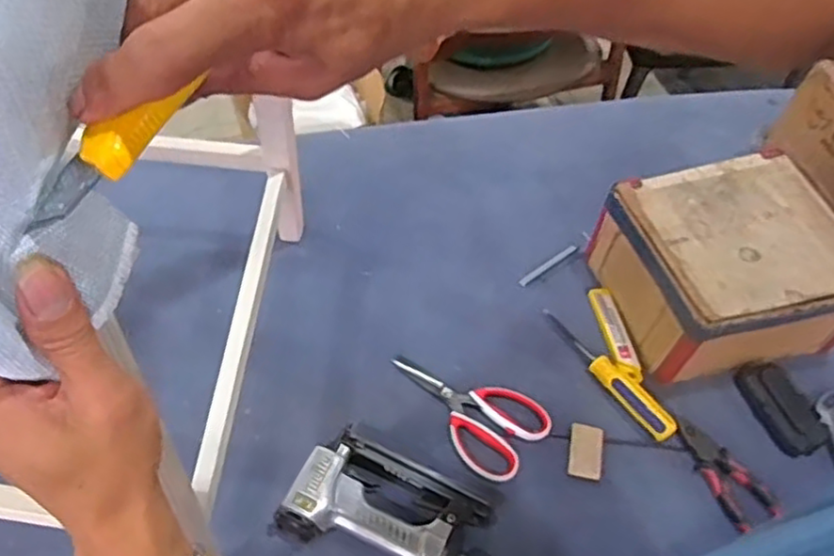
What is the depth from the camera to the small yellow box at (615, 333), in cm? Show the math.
Opposite edges: (602, 287), (640, 381)
Physical span across the line of sight: about 12.4 cm
Span in pixels = sqrt((640 - 602)^2 + (381 - 287)^2) = 101 px
Focal length: about 670 px
Depth = focal length * physical span / span in pixels = 670 * 12.4 / 101 = 82.3 cm
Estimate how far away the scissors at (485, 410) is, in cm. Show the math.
Opposite edges: (391, 361), (519, 467)
Physical span across the line of sight: about 19.5 cm
Span in pixels = sqrt((519 - 391)^2 + (467 - 361)^2) = 166 px
Depth = focal length * physical span / span in pixels = 670 * 19.5 / 166 = 78.7 cm
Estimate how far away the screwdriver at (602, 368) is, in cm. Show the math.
Opposite edges: (545, 310), (668, 440)
Physical span across the line of sight: about 21.4 cm
Span in pixels = sqrt((668 - 545)^2 + (440 - 310)^2) = 179 px
Depth = focal length * physical span / span in pixels = 670 * 21.4 / 179 = 80.1 cm
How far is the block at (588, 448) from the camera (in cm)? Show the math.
Opposite edges: (587, 424), (583, 479)
Physical span across the line of sight: about 6.2 cm
Span in pixels = sqrt((587 - 583)^2 + (479 - 424)^2) = 55 px
Depth = focal length * physical span / span in pixels = 670 * 6.2 / 55 = 75.5 cm
